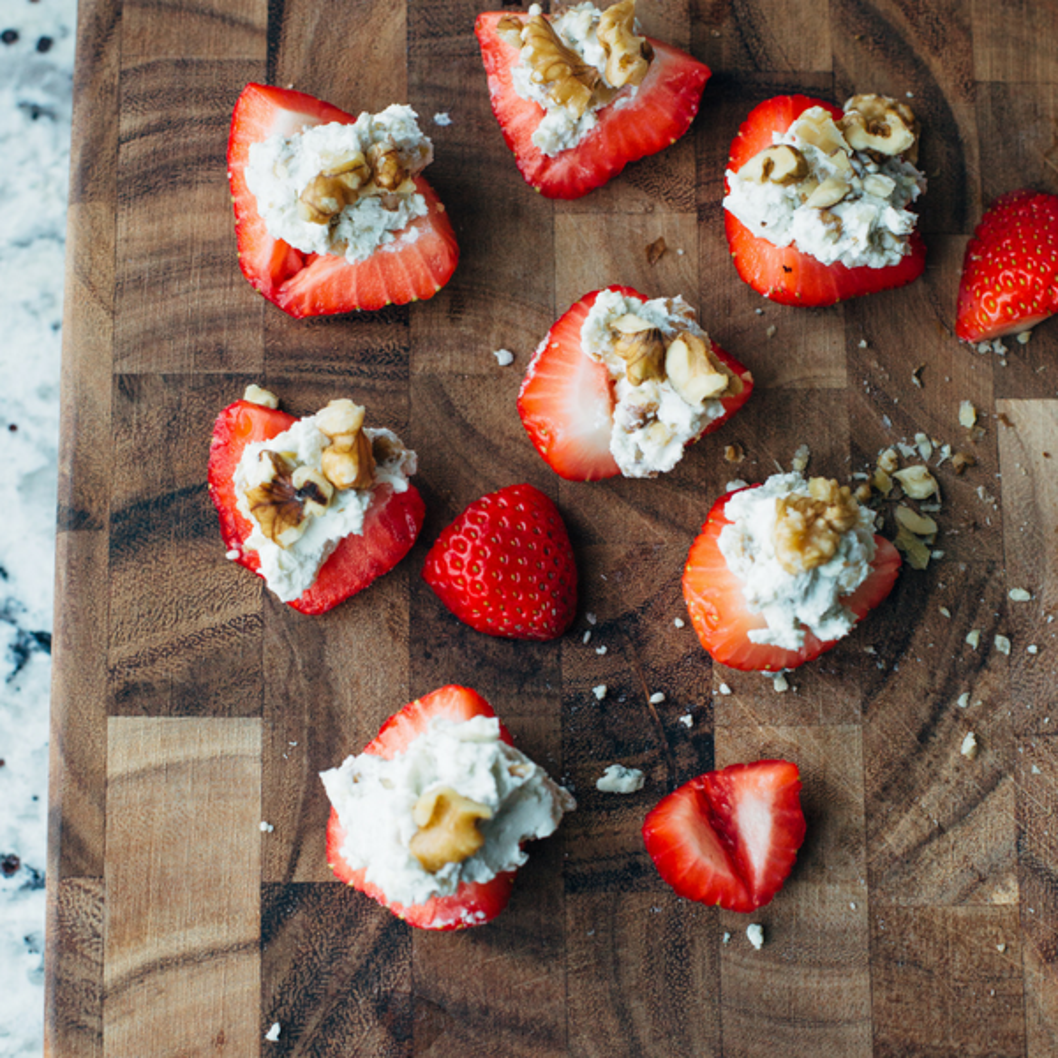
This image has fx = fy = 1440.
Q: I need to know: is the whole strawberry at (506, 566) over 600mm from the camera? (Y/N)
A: N
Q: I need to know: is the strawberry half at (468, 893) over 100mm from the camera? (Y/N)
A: Y
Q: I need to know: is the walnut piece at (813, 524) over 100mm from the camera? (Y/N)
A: Y
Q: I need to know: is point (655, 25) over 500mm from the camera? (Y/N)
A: N
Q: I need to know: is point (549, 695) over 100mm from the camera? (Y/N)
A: Y
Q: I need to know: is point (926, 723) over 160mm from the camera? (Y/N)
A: Y
